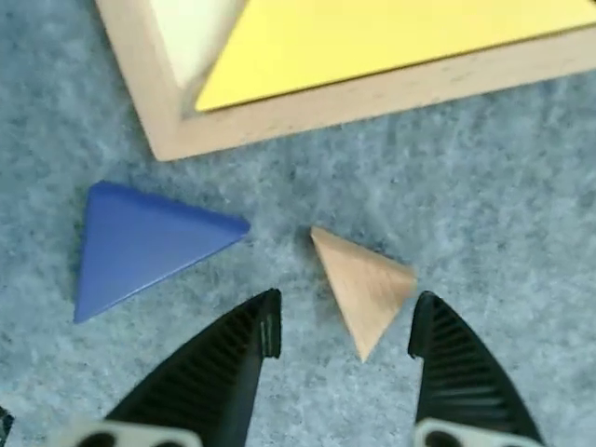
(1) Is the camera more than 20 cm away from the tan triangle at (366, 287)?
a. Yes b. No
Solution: b
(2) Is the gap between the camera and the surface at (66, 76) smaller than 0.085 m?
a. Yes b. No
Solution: b
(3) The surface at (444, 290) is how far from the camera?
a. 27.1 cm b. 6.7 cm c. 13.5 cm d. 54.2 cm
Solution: c
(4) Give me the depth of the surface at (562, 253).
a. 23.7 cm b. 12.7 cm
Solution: b
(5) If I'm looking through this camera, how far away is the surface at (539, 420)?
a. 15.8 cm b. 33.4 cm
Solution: a
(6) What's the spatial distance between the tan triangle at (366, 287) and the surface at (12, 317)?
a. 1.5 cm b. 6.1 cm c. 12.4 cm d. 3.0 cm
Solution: c
